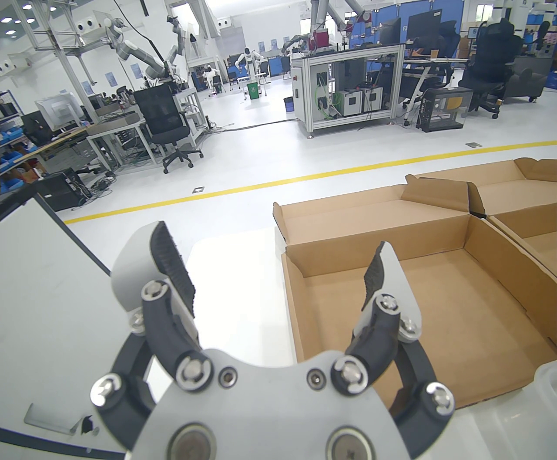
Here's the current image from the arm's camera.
### Would the spot at (242, 29) be more than 300 cm from the camera in this shot?
Yes.

### Would the spot at (458, 441) be more than 13 cm from the camera in this shot?
Yes.

### Would the spot at (411, 102) be more than 400 cm from the camera in this shot?
No.

